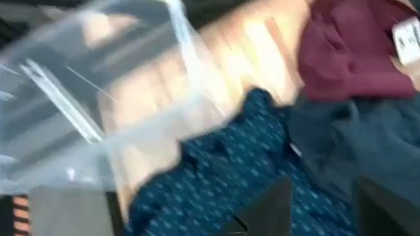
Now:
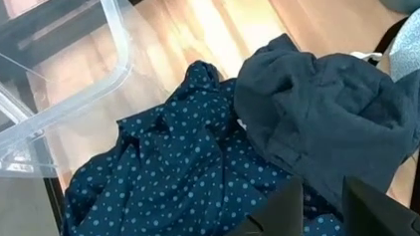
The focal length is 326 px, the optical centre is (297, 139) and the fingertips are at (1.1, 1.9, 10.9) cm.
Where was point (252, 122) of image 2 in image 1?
[307, 150]
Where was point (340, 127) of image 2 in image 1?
[397, 156]
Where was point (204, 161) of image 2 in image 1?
[261, 185]
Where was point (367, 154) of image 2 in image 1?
out of view
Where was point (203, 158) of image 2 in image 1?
[260, 182]
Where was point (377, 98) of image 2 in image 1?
out of view
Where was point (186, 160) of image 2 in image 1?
[243, 183]
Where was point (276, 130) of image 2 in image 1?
[331, 158]
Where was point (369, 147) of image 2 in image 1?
out of view
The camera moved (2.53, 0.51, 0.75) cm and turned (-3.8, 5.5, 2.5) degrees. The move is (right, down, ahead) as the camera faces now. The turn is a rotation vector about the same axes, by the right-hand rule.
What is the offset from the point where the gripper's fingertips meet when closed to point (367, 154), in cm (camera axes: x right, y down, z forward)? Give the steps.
Match in image 1: out of view, so can't triangulate
Depth by eye: about 30.2 cm
Right of the camera = (x - centre x) * depth / focal length = (367 - 297) * 30.2 / 326 = 6.5 cm
Down from the camera = (y - centre y) * depth / focal length = (154 - 139) * 30.2 / 326 = 1.4 cm
Offset = (right, down, depth) - fingertips = (6.5, 1.4, 30.2) - (1.1, 1.9, 10.9) = (5.4, -0.5, 19.3) cm
Between the fingers? no
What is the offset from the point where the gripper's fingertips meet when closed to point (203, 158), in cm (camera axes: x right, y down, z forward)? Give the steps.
Match in image 1: (260, 182)
Lens distortion: small
Without the rotation = (260, 182) rotated by (3.8, -5.5, -2.5) degrees = (230, 163)
Shift in x = 230 - 203 = 27 px
Pixels from centre = 230 - 297 = -67 px
Depth = (focal length * move right - pixels from centre * move ahead) / shift = (326 * 2.53 - (-67) * 0.75) / 27 = (824.78 - (-50.25)) / 27 = 875.03 / 27 = 32.4 cm
Right of the camera = (x - centre x) * depth / focal length = (203 - 297) * 32.4 / 326 = -9.3 cm
Down from the camera = (y - centre y) * depth / focal length = (158 - 139) * 32.4 / 326 = 1.9 cm
Offset = (right, down, depth) - fingertips = (-9.3, 1.9, 32.4) - (1.1, 1.9, 10.9) = (-10.4, 0.0, 21.5) cm
Between the fingers? no
